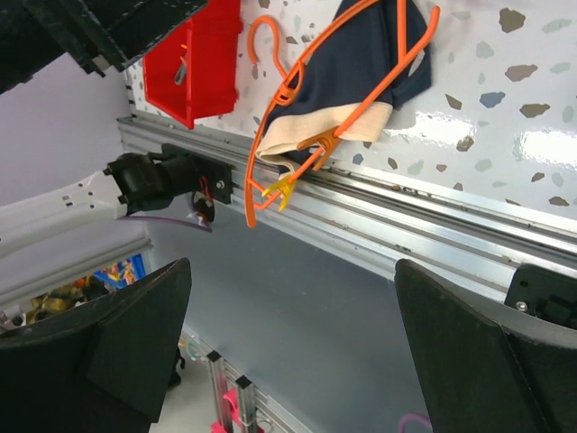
Depth-wise, along the approach, the orange clip seen at (327, 140) lies in front of the fingers by 22.3 centimetres.
For the fingers to line up with the orange clip seen at (327, 140), the hand should shift 3.5 centimetres to the right.
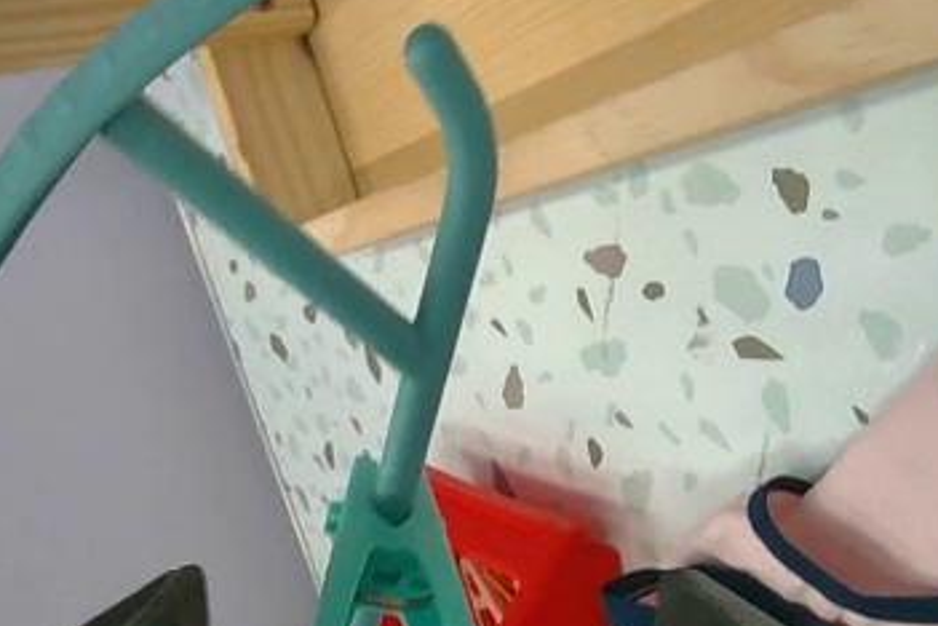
Depth-wise, along the approach, the teal clip seen at (394, 571) lies in front of the fingers by 0.6 centimetres.
For the fingers to line up with the teal clip seen at (394, 571), the hand should shift 0.5 centimetres to the left.
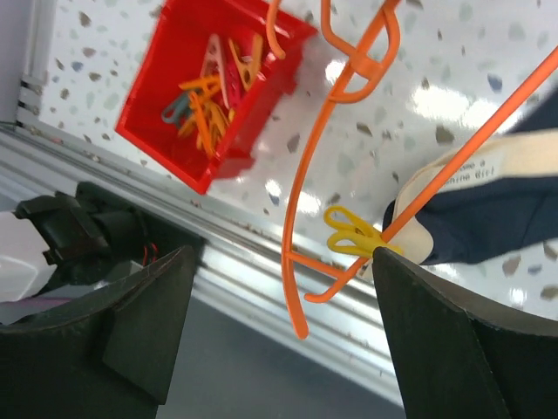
Depth-wise, along the approach, the red tray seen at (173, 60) lies in front of the fingers by 25.2 centimetres.
For the fingers to line up with the red tray, the hand should shift 11.1 centimetres to the left.
